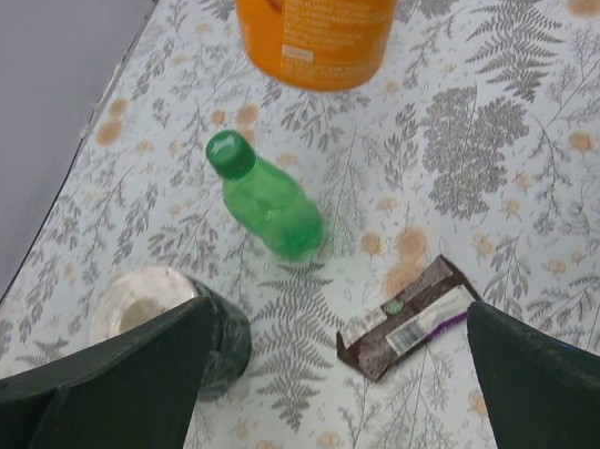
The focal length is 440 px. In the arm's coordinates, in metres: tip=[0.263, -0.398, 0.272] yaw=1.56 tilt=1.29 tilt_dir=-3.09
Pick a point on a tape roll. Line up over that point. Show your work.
Tape roll: at (165, 285)
Going straight down, the gripper lands at: (408, 391)
Gap right in the picture: about -0.177 m
Gap up in the picture: about 0.073 m
Picture right, in the arm's axes = (cos(yaw), sin(yaw)) = (cos(1.56), sin(1.56)) = (0.011, 1.000)
Picture up, in the arm's axes = (-sin(yaw), cos(yaw)) = (-1.000, 0.011)
Move = gap right * picture right + gap up * picture up = -0.177 * (0.011, 1.000) + 0.073 * (-1.000, 0.011) = (-0.075, -0.176) m
Target = tip + move = (0.263, -0.398) + (-0.075, -0.176) = (0.188, -0.574) m
Distance to move = sqrt((-0.075)^2 + (-0.176)^2) = 0.191 m
Lined up before the move (within 0.02 m)? 0.191 >= 0.02, so no
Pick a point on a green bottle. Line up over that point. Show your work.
Green bottle: at (270, 200)
Going straight down, the gripper lands at: (408, 391)
Gap right in the picture: about -0.089 m
Gap up in the picture: about 0.133 m
Picture right, in the arm's axes = (cos(yaw), sin(yaw)) = (cos(1.56), sin(1.56)) = (0.011, 1.000)
Picture up, in the arm's axes = (-sin(yaw), cos(yaw)) = (-1.000, 0.011)
Move = gap right * picture right + gap up * picture up = -0.089 * (0.011, 1.000) + 0.133 * (-1.000, 0.011) = (-0.134, -0.088) m
Target = tip + move = (0.263, -0.398) + (-0.134, -0.088) = (0.129, -0.486) m
Distance to move = sqrt((-0.134)^2 + (-0.088)^2) = 0.160 m
Lined up before the move (within 0.02 m)? 0.160 >= 0.02, so no
